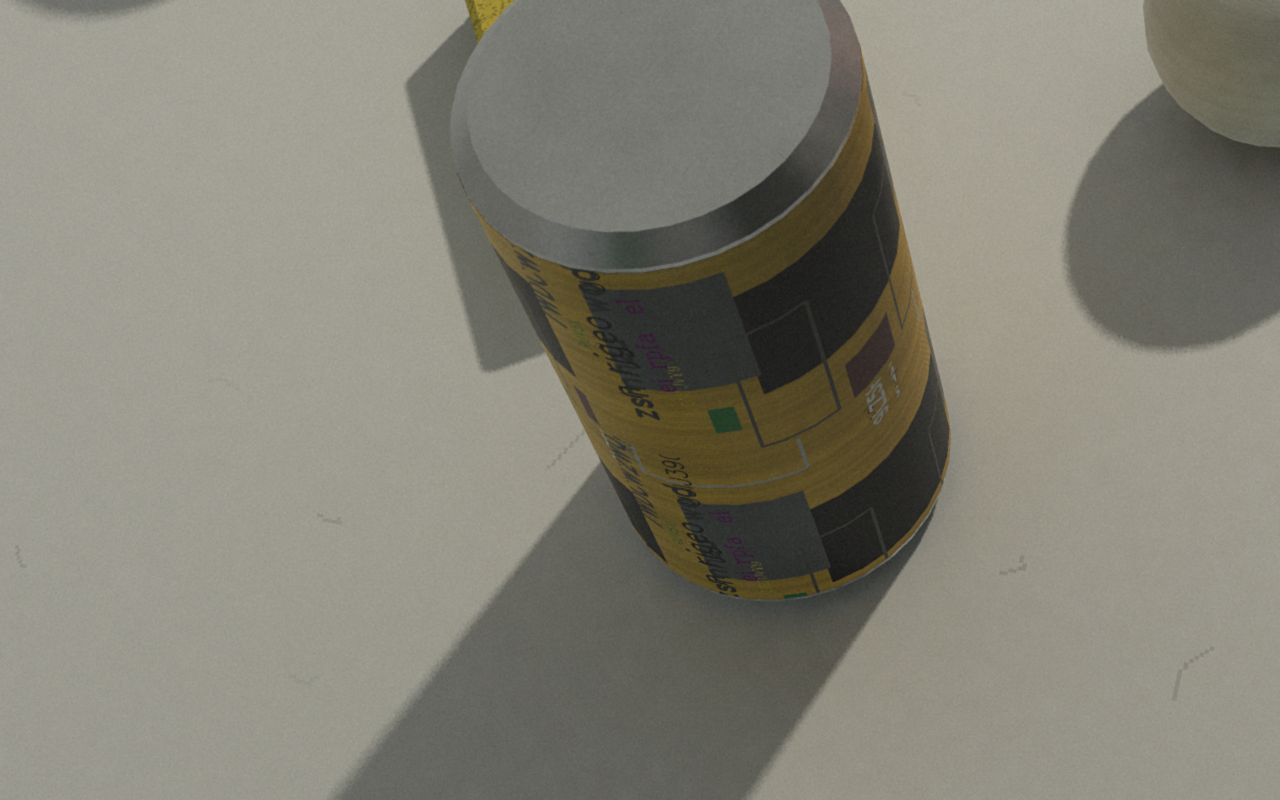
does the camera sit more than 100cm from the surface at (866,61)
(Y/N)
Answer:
N
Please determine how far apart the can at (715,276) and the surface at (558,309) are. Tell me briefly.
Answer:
About 3.0cm, straight-line.
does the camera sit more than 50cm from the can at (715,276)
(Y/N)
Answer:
N
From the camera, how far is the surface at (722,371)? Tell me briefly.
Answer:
About 37.5cm.
